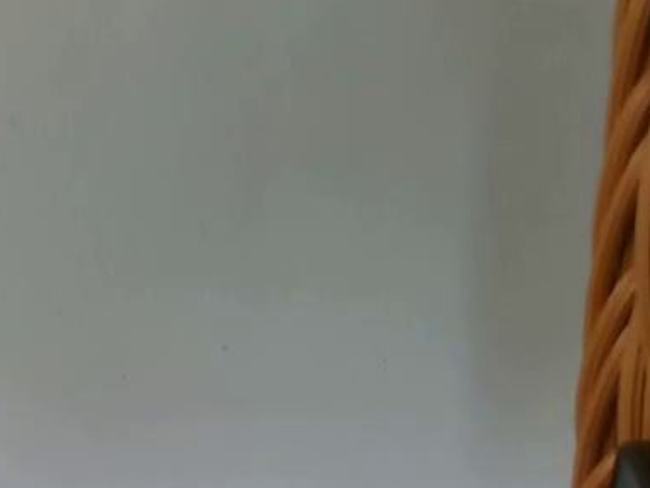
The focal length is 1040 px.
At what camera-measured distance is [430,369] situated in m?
0.288

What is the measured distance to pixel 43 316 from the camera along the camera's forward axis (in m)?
0.238

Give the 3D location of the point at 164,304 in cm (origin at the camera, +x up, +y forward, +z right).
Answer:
(-1.5, 25.1, -3.8)

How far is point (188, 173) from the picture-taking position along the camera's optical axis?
24.9 centimetres

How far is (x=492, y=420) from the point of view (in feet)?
0.983

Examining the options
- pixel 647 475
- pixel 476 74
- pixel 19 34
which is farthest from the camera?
pixel 476 74

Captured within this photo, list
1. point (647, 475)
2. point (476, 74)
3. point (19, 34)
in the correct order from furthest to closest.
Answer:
point (476, 74) > point (19, 34) > point (647, 475)

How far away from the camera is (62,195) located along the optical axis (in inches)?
9.29

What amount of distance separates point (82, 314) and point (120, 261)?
1.5 cm

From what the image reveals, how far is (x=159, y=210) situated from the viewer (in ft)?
0.809

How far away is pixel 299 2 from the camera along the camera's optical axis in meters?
0.255

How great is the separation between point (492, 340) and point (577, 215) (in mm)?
44

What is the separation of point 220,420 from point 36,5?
0.108 metres

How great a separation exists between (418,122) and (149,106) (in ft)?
0.240

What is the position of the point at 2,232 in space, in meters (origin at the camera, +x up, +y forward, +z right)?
(0.002, 0.231, -0.071)

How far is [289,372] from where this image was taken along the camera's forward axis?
26.8 centimetres

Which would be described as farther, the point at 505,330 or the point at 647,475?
the point at 505,330

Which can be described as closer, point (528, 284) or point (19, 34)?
point (19, 34)

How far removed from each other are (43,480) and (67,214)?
62mm

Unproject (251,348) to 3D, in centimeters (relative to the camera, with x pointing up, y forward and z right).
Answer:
(-2.6, 26.3, -1.8)

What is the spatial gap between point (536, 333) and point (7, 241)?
0.151 metres

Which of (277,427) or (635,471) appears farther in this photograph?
(277,427)

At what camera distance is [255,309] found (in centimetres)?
26.1
